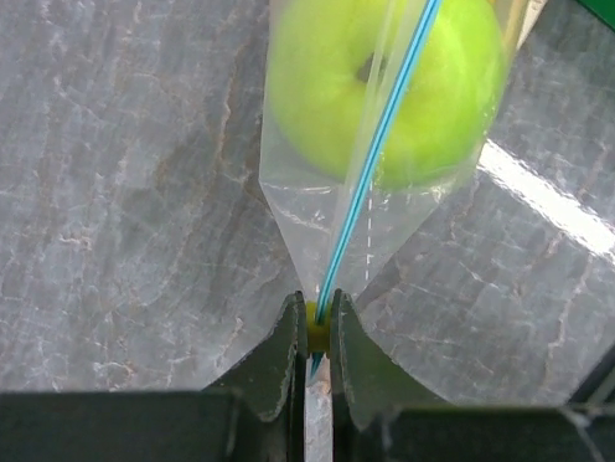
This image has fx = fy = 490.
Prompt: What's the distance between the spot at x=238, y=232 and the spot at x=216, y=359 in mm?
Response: 83 millimeters.

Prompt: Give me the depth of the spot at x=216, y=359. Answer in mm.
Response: 312 millimeters.

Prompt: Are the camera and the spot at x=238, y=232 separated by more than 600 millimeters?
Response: No.

